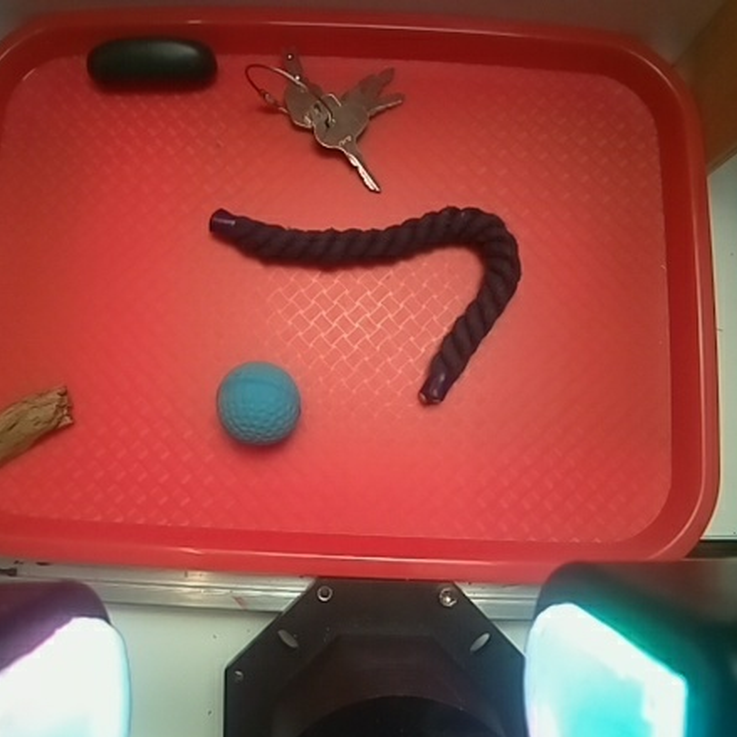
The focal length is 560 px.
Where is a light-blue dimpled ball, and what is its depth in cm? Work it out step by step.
Position in the image: (257, 405)
Edge pixels: (217, 404), (301, 404)
Apparent size = 301 − 217 = 84 px
Physical size ≈ 4.3 cm
Depth = focal length × physical size ÷ apparent size = 560 × 4.3 ÷ 84 = 28.7 cm
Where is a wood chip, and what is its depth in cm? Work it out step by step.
Position in the image: (15, 428)
Edge pixels: (4, 408), (27, 449)
Apparent size = √((27 − 4)² + (449 − 408)²) = 47 px
Physical size ≈ 2.5 cm
Depth = focal length × physical size ÷ apparent size = 560 × 2.5 ÷ 47 = 29.8 cm
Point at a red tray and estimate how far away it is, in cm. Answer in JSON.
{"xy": [640, 336], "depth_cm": 30.2}
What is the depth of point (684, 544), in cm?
28.1
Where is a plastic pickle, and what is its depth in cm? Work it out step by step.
Position in the image: (150, 64)
Edge pixels: (152, 37), (152, 89)
Apparent size = 89 − 37 = 52 px
Physical size ≈ 2.9 cm
Depth = focal length × physical size ÷ apparent size = 560 × 2.9 ÷ 52 = 31.2 cm
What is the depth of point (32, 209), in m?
0.313
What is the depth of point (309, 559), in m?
0.280
